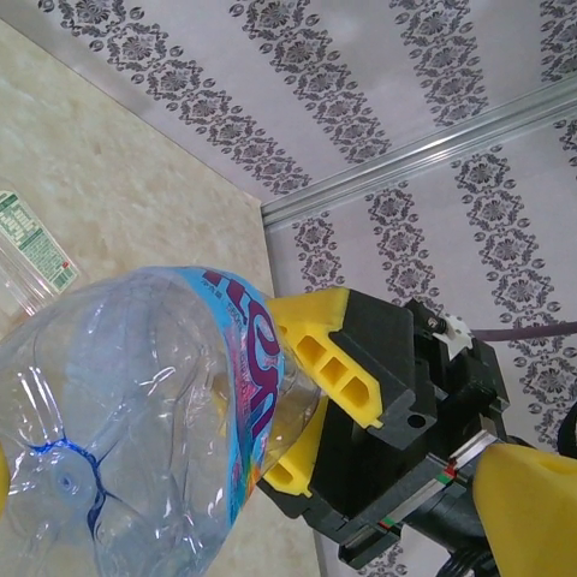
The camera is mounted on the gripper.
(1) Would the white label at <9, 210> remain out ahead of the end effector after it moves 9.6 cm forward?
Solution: Yes
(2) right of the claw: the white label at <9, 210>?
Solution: No
